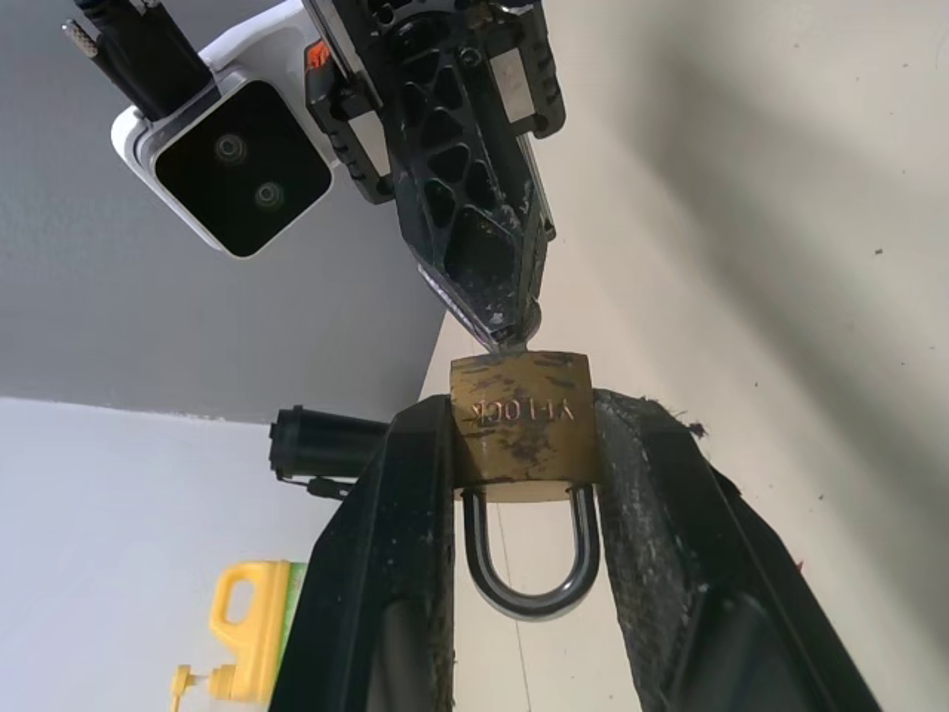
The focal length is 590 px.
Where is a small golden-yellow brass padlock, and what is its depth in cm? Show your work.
Position in the image: (525, 422)
Opposite edges: (522, 352), (527, 500)
Apparent size = √((527 - 522)² + (500 - 352)²) = 148 px
Physical size ≈ 2.5 cm
Depth = focal length · physical size / apparent size = 590 · 2.5 / 148 = 10.0 cm
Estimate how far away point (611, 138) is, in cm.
34.2
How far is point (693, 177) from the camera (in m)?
0.255
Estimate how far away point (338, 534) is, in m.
0.068
